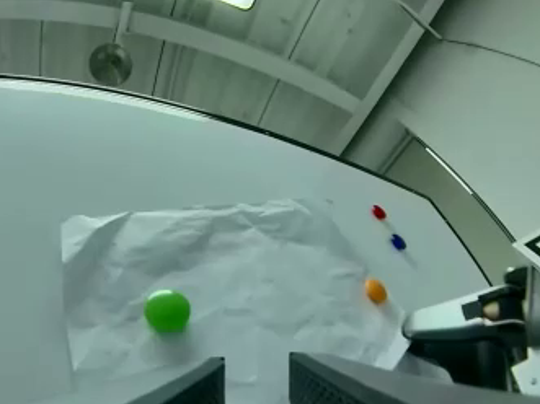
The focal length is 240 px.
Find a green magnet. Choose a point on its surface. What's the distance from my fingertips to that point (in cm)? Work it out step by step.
Where the fingertips would meet: pixel (278, 346), depth: about 11.0 cm
Green magnet: pixel (168, 308), depth: about 14.1 cm
Forward = object depth - fingertip depth = 14.1 - 11.0 = 3.1 cm
Right of the fingertips: about -6.4 cm
Down from the fingertips: about -0.8 cm
Distance = sqrt(forward^2 + right^2 + down^2) = sqrt(3.1^2 + (-6.4)^2 + (-0.8)^2) = 7.2 cm
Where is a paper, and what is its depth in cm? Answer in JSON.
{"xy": [227, 281], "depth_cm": 19.5}
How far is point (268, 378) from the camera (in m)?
0.153
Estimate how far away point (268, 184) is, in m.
0.321
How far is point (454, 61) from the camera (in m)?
1.061
